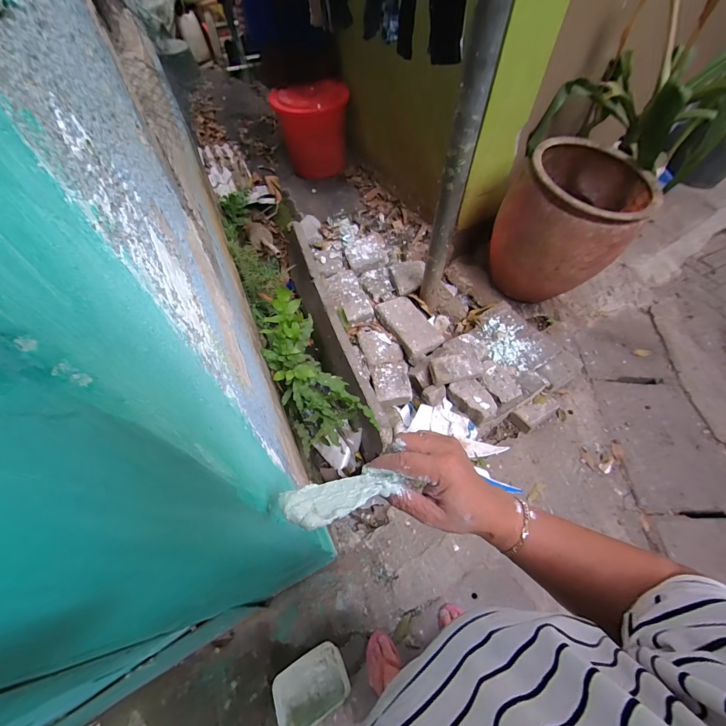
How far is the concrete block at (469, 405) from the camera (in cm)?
136.5
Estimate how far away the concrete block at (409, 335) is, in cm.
159.2
